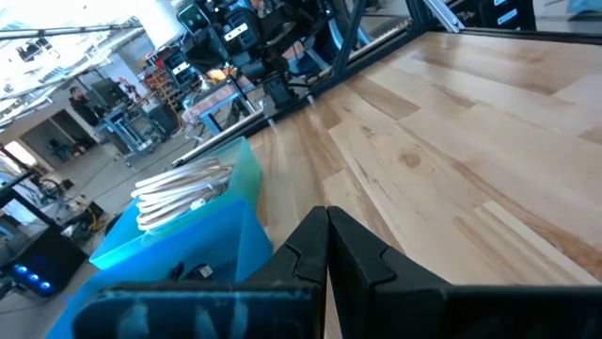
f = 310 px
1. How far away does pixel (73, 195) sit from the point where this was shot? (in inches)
It's about 172.2 in away.
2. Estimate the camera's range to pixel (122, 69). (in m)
Estimated at 4.738 m.
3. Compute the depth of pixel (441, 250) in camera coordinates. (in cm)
The depth is 25.4 cm.
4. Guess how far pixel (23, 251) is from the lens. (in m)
2.770 m, roughly.
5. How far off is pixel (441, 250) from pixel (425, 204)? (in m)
The distance is about 0.060 m.
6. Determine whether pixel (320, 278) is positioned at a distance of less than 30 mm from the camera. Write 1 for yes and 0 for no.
0
